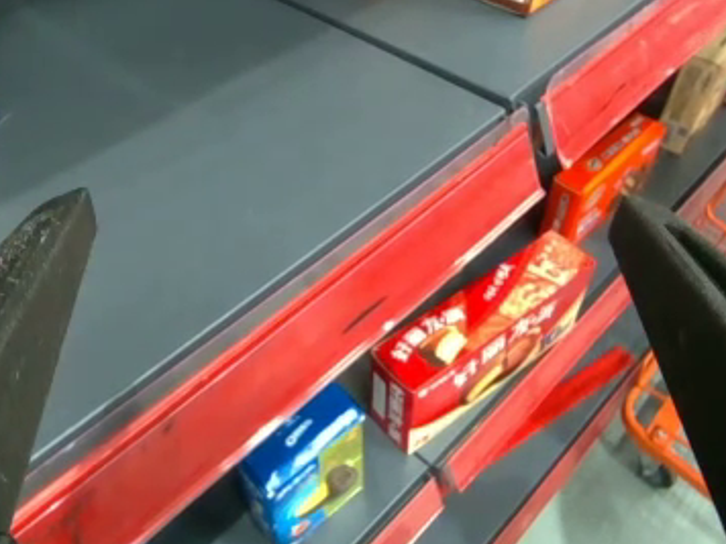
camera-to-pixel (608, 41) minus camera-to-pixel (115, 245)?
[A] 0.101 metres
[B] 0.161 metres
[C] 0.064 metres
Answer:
[A]
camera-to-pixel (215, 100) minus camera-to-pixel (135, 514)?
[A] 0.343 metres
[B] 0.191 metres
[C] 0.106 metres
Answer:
[C]
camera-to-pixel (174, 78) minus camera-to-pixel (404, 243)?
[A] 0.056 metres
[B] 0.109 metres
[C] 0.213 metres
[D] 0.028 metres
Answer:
[A]
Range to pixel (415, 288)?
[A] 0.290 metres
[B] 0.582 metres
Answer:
[A]
